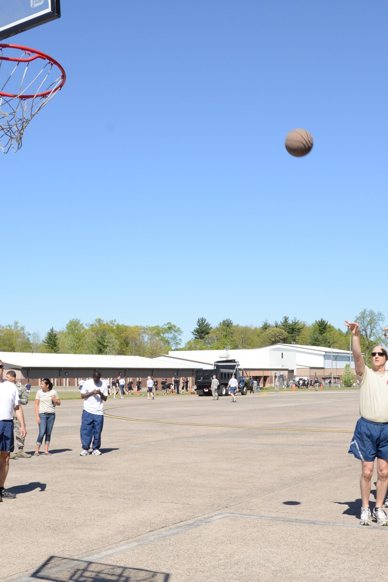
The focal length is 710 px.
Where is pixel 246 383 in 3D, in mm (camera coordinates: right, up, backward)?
(4588, -8151, -61515)

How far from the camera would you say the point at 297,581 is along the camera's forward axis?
18.5 ft

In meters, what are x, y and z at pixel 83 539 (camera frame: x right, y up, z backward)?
(-1.12, -2.54, -7.00)

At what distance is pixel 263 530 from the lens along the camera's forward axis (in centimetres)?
750

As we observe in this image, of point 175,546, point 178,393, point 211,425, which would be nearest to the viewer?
point 175,546

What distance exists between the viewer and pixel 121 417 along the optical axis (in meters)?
27.9

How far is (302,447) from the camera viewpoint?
1612cm

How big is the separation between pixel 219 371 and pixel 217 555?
52338 millimetres

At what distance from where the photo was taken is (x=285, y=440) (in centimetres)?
1763

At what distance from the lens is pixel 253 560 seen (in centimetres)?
629

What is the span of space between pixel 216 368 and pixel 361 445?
165 ft

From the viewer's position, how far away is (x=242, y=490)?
33.1 ft

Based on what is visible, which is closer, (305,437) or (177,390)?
(305,437)

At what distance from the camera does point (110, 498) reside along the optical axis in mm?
9361

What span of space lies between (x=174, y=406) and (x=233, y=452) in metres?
23.8

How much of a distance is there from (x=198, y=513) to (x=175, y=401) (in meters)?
36.9

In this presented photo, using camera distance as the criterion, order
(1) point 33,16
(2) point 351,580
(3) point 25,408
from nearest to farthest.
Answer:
(1) point 33,16, (2) point 351,580, (3) point 25,408

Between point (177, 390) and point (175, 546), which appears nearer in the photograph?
point (175, 546)

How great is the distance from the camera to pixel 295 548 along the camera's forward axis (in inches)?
266

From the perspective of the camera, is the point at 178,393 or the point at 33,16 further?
the point at 178,393

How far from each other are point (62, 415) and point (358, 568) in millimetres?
24292

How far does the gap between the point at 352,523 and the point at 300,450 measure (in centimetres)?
756

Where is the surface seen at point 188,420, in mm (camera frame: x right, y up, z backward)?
(-200, -4775, -25564)
